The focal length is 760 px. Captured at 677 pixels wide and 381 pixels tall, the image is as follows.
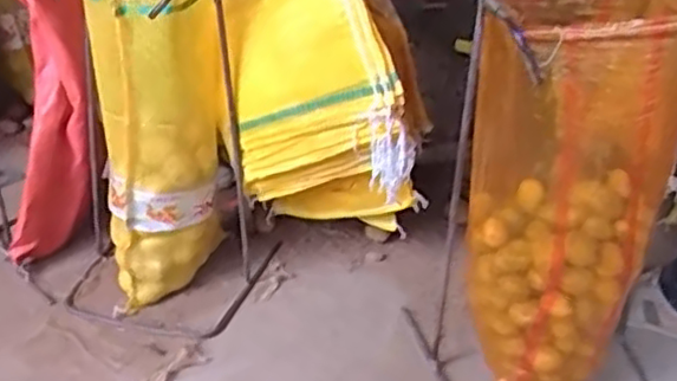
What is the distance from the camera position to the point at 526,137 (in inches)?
46.14

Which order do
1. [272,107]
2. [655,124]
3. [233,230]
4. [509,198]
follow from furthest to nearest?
[233,230], [272,107], [509,198], [655,124]

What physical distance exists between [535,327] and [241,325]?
59.2 cm

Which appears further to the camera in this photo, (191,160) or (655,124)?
(191,160)

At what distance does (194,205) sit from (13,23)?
3.648 feet

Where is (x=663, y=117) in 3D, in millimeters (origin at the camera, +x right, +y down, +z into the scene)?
(484, -108, 1125)

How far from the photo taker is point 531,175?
1238 mm

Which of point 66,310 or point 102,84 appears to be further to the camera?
point 66,310

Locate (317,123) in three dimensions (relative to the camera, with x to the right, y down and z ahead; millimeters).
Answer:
(-39, -123, 1388)

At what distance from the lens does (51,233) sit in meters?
1.676

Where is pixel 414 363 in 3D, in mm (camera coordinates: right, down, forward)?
(142, 326, 1432)

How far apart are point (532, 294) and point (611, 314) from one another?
0.134 m

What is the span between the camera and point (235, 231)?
1.804 m

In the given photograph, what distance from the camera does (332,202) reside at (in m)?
1.650

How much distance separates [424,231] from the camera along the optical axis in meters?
1.829

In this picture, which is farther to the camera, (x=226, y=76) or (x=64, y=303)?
(x=64, y=303)

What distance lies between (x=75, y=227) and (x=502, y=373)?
0.983 meters

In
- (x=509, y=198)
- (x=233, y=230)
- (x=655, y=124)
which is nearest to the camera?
(x=655, y=124)

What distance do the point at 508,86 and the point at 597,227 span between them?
0.291 meters

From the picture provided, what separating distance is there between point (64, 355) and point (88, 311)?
98 mm

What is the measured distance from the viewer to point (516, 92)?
1.105m

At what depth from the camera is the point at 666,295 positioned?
1.526m

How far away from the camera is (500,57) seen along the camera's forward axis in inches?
43.00
